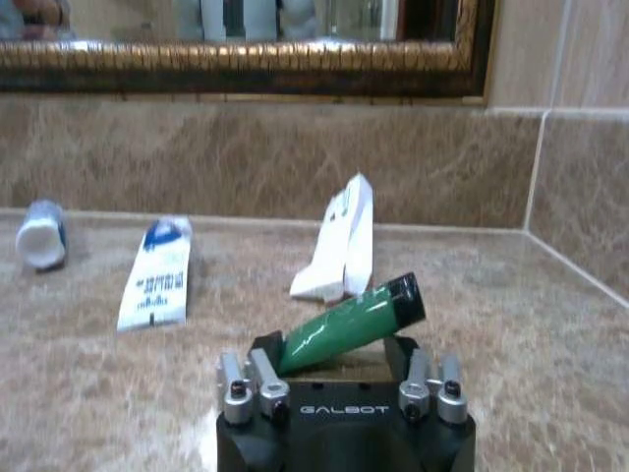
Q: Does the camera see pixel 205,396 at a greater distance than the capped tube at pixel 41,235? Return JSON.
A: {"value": false}
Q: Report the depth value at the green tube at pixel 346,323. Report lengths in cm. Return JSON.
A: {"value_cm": 20}
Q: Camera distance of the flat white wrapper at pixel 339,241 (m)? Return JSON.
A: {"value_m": 0.32}
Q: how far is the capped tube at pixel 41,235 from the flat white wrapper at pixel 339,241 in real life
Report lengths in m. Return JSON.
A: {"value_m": 0.29}
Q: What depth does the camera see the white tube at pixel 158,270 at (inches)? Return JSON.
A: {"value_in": 11}
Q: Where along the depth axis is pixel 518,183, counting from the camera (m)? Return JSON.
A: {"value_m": 0.42}
